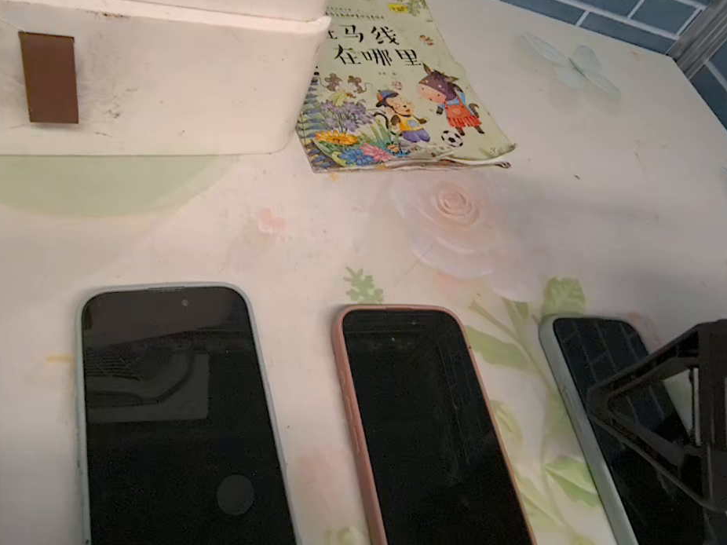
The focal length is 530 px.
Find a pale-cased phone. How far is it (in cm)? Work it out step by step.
Pixel: (188, 473)
Opposite edges: (87, 506), (287, 491)
Apparent size = sqrt((287 - 87)^2 + (506 - 491)^2) = 201 px
Physical size ≈ 7.1 cm
Distance = focal length * physical size / apparent size = 530 * 7.1 / 201 = 18.7 cm
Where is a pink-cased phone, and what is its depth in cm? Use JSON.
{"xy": [445, 490], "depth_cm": 23.1}
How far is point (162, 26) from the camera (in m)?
0.23
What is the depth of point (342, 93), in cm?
36.9
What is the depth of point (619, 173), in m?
0.46
